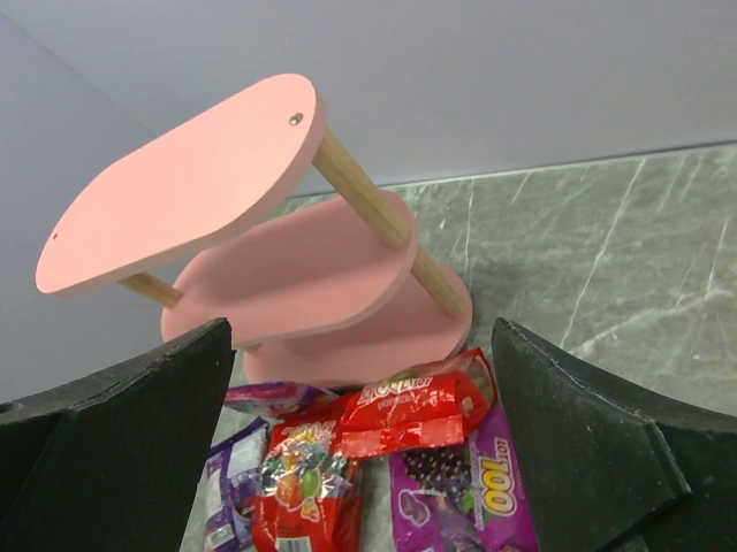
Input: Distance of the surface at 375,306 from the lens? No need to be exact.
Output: The surface at 375,306 sits about 0.45 m away.
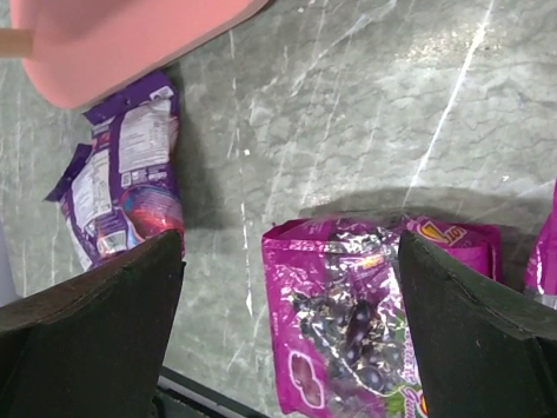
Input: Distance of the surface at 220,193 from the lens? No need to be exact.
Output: The surface at 220,193 sits about 0.42 m away.
